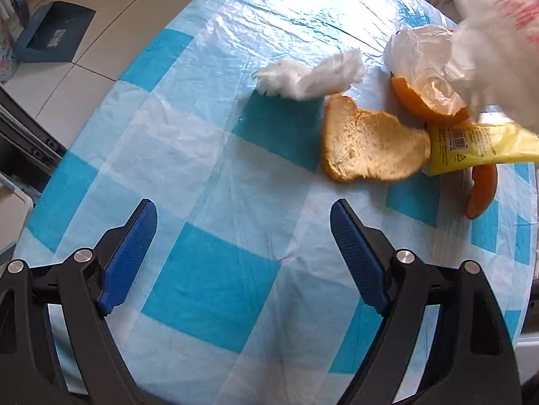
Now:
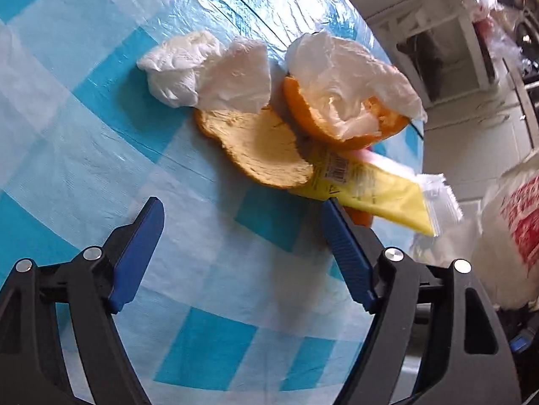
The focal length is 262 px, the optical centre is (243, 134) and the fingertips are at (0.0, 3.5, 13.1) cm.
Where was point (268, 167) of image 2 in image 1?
[399, 159]
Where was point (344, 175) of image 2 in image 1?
[465, 142]
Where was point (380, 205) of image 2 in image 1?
[501, 153]
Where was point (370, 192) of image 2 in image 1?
[489, 146]
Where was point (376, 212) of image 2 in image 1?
[498, 160]
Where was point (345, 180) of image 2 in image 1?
[466, 146]
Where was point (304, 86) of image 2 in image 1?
[408, 80]
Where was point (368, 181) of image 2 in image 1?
[484, 138]
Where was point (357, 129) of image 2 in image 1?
[461, 101]
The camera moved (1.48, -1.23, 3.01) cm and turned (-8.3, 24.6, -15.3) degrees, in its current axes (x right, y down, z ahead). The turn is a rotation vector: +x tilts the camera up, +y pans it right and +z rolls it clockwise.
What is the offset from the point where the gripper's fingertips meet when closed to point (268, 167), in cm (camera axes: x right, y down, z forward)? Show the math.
In image 1: (399, 159)
Lens distortion: too large to triangulate
Depth by eye ≈ 14.7 cm
Right of the camera = (x - centre x) × depth / focal length = (268 - 243) × 14.7 / 262 = 1.4 cm
Down from the camera = (y - centre y) × depth / focal length = (167 - 134) × 14.7 / 262 = 1.9 cm
Offset = (right, down, depth) - fingertips = (1.4, 1.9, 14.7) - (0.0, 3.5, 13.1) = (1.4, -1.6, 1.6) cm
Would the fingertips close on that exact spot? no
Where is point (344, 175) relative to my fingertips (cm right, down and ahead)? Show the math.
In image 1: (465, 142)
Lens distortion: too large to triangulate
Depth by eye ≈ 16.8 cm
Right of the camera ≈ 6.9 cm
Down from the camera ≈ 2.8 cm
Offset = (right, down, depth) - fingertips = (6.9, 2.8, 16.8) - (0.0, 3.5, 13.1) = (6.9, -0.7, 3.7) cm
Would the fingertips close on that exact spot? no
